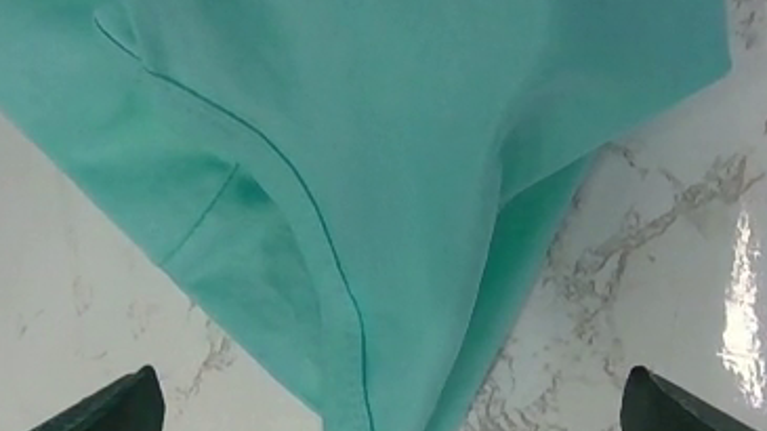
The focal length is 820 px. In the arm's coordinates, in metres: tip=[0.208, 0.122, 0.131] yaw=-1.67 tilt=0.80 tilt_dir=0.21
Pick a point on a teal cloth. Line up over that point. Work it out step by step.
Teal cloth: pixel (326, 24)
Where the gripper would land: (500, 307)
Gap right in the image ~ -0.038 m
Gap up in the image ~ 0.081 m
Image right, in the arm's axes = (cos(yaw), sin(yaw)) = (cos(-1.67), sin(-1.67)) = (-0.099, -0.995)
Image up, in the arm's axes = (-sin(yaw), cos(yaw)) = (0.995, -0.099)
Move = gap right * image right + gap up * image up = -0.038 * (-0.099, -0.995) + 0.081 * (0.995, -0.099) = (0.084, 0.030) m
New position = tip + move = (0.208, 0.122) + (0.084, 0.030) = (0.292, 0.152) m
Distance to move = sqrt(0.084**2 + 0.030**2) = 0.089 m
Lined up before the move (within 0.02 m)? 0.089 >= 0.02, so no
